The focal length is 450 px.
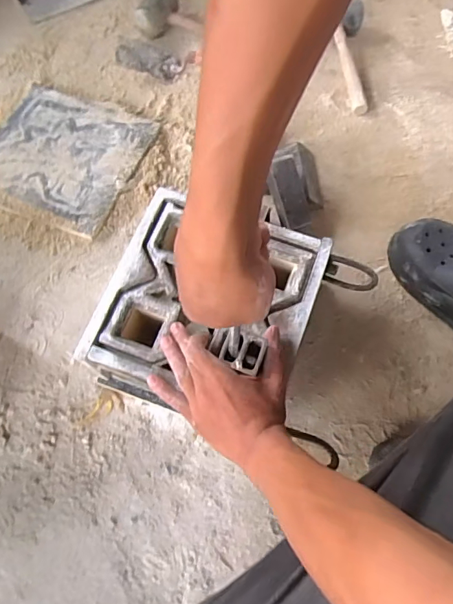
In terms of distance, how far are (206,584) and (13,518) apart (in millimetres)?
249

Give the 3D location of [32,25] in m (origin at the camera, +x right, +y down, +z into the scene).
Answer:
(-0.378, -0.538, 0.877)

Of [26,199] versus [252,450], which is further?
[26,199]

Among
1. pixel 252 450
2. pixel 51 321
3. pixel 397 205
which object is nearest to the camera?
pixel 252 450

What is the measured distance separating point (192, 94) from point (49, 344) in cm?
51.1

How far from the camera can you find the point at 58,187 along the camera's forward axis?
720mm

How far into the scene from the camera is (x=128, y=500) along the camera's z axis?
1.859ft

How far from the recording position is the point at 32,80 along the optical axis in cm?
81.8

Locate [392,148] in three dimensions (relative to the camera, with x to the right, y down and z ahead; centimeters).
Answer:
(28.6, -26.5, 77.7)

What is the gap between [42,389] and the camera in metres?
0.61

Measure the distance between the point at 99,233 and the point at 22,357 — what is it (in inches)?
8.42

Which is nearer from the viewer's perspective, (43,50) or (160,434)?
(160,434)

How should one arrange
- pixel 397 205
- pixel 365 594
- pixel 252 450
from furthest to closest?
1. pixel 397 205
2. pixel 252 450
3. pixel 365 594

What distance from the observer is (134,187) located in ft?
2.39

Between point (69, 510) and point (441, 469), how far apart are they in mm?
443

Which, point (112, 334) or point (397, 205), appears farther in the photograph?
point (397, 205)

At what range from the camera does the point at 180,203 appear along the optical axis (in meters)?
0.56

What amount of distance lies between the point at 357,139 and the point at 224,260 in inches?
25.91

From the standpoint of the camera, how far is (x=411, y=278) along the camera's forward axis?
0.65 meters

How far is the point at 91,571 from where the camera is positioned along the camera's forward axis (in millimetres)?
538

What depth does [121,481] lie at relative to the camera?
0.57m

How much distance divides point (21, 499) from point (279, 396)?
0.37 meters

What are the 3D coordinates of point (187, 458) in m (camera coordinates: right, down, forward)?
(-0.050, 0.203, 0.583)
